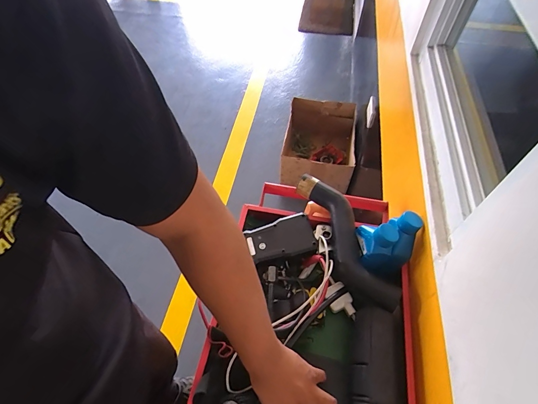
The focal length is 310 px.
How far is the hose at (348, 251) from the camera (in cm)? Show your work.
Endpoints: (305, 174), (387, 310)
Actual size ≈ 31.2 cm
Size in the image = sqrt((387 - 305)^2 + (310 - 174)^2) = 159 px
Depth = focal length * actual size / size in the image = 310 * 31.2 / 159 = 60.8 cm
